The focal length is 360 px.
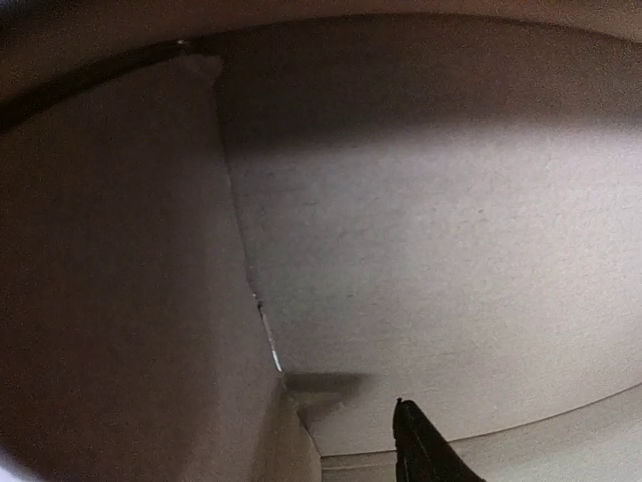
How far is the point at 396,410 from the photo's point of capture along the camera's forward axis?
9.0 centimetres
